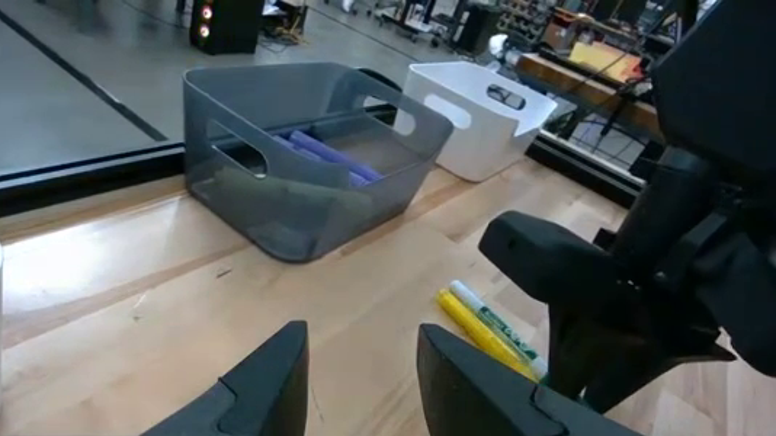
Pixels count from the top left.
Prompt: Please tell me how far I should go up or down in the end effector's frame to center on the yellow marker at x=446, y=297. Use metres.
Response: down: 0.080 m

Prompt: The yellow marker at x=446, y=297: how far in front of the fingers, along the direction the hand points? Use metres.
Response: 0.211 m

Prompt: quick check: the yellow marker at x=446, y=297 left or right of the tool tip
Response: right

